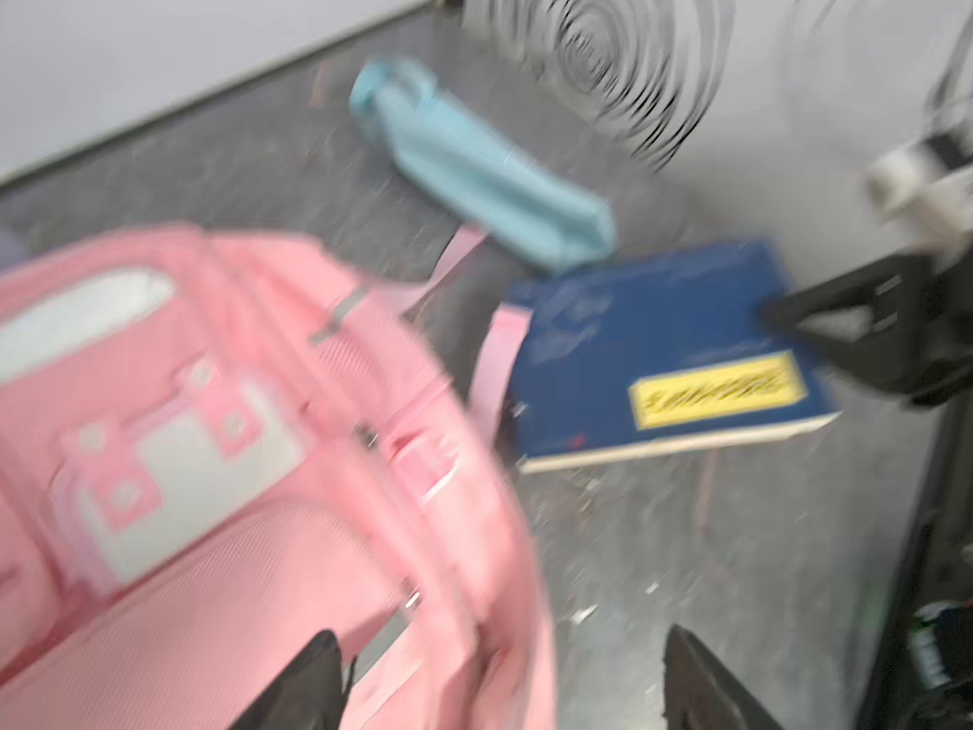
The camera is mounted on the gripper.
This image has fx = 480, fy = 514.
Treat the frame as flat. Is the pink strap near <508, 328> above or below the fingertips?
above
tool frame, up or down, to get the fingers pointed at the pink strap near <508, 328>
down
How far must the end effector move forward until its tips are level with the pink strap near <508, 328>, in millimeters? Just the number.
255
